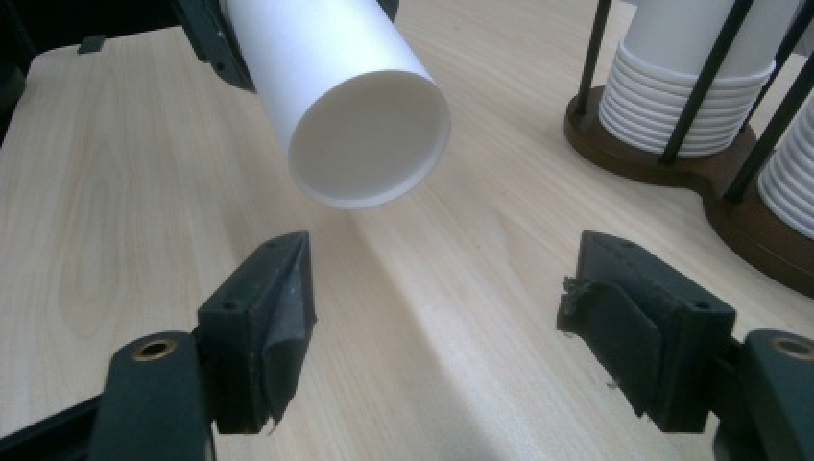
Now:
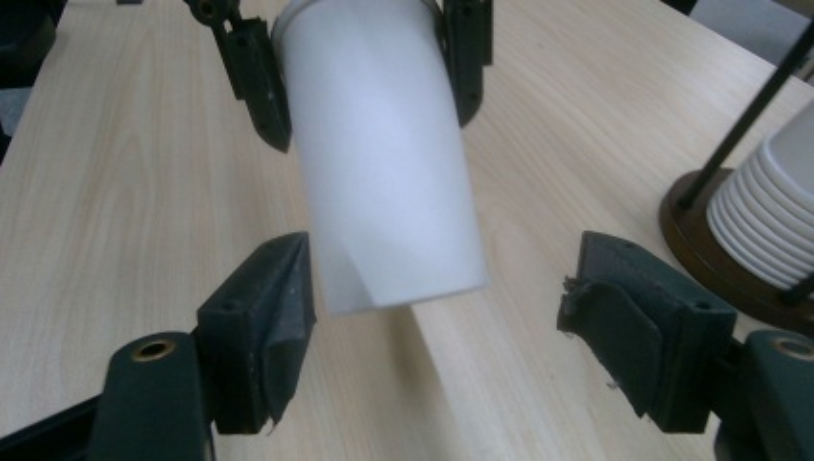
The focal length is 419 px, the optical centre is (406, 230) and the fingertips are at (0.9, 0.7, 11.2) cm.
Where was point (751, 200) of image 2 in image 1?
[621, 88]
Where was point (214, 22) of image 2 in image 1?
out of view
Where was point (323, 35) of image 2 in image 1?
out of view
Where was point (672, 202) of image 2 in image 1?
[570, 113]
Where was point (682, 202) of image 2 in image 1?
[578, 111]
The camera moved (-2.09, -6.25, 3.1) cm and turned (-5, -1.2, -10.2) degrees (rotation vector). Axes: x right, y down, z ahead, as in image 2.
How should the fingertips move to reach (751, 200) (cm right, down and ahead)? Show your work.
Same point in image 1: (621, 88)
Lens distortion: small
Corrected for the turn = (621, 88) rotated by (5, 1.2, 10.2) degrees = (665, 88)
Shift in y = 88 - 200 = -112 px
Pixels from centre = 88 - 230 = -142 px
Depth = (focal length * move down - pixels from centre * move ahead) / shift = (419 * (-6.25) - (-142) * 3.1) / (-112) = (-2618.75 - (-440.2)) / (-112) = -2178.55 / (-112) = 19.5 cm
Right of the camera: about 16.3 cm
Down from the camera: about -1.4 cm
From the fingertips = (right, down, depth) - fingertips = (16.3, -1.4, 19.5) - (0.9, 0.7, 11.2) = (15.4, -2.1, 8.3) cm
Between the fingers? no
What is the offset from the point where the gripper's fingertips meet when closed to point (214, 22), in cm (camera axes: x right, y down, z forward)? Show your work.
Same point in image 1: out of view, so can't triangulate
Estimated depth: about 12.1 cm
Right of the camera = (x - centre x) * depth / focal length = (214 - 406) * 12.1 / 419 = -5.5 cm
Down from the camera = (y - centre y) * depth / focal length = (22 - 230) * 12.1 / 419 = -6.0 cm
From the fingertips = (right, down, depth) - fingertips = (-5.5, -6.0, 12.1) - (0.9, 0.7, 11.2) = (-6.4, -6.7, 0.9) cm
Between the fingers? no
